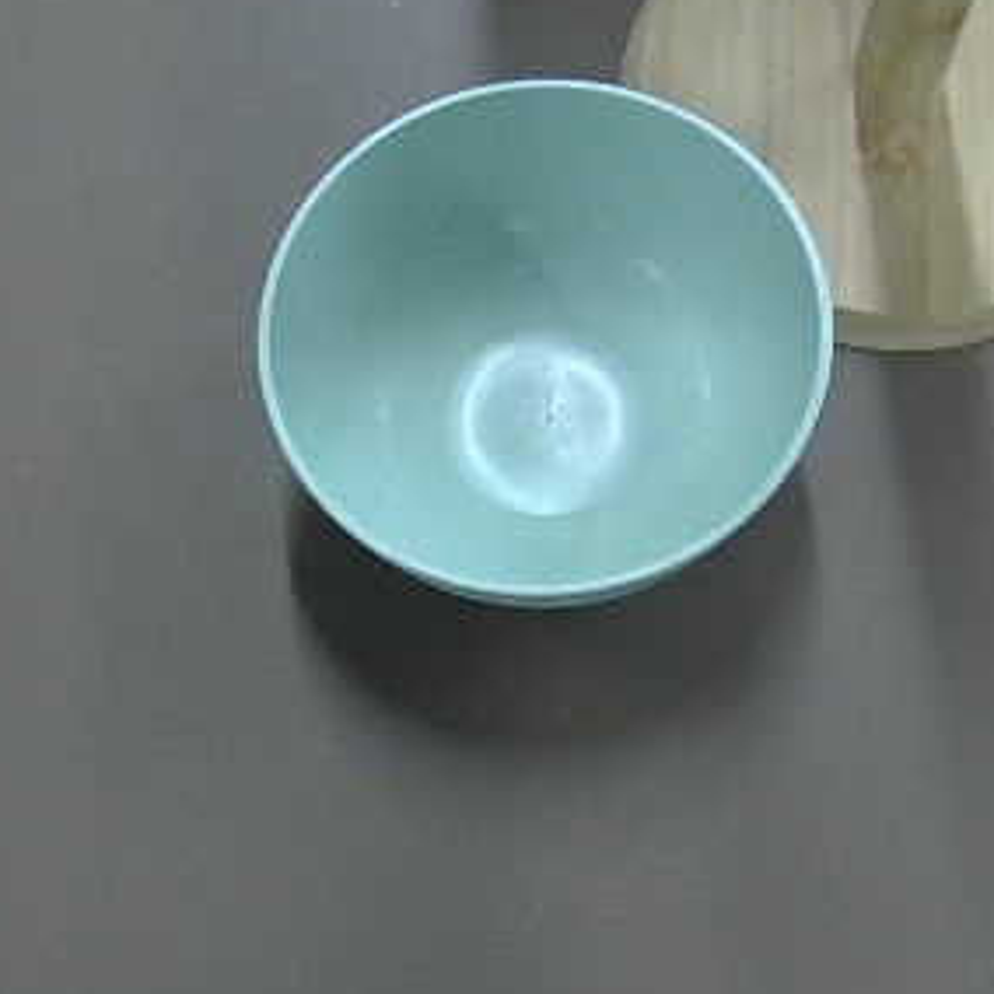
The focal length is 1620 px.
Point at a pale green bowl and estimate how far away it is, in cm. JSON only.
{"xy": [547, 316], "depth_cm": 42.5}
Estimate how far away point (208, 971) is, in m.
0.397
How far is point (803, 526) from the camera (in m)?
0.417
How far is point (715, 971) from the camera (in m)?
0.388
